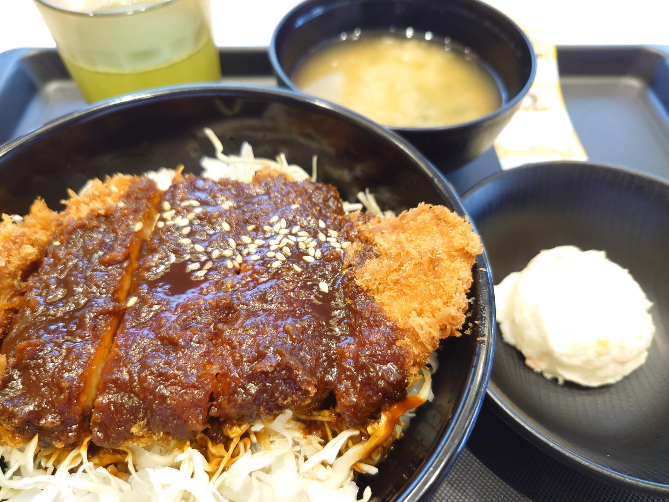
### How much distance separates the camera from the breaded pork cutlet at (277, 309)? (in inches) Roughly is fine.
Roughly 6 in from the viewpoint.

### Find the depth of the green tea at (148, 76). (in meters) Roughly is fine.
0.22 m or so.

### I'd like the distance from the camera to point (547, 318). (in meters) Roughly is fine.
0.20 m or so.

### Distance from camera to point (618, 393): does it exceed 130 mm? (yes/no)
Yes

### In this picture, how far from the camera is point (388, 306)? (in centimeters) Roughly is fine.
Point (388, 306) sits about 16 cm away.

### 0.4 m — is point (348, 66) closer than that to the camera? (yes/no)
Yes

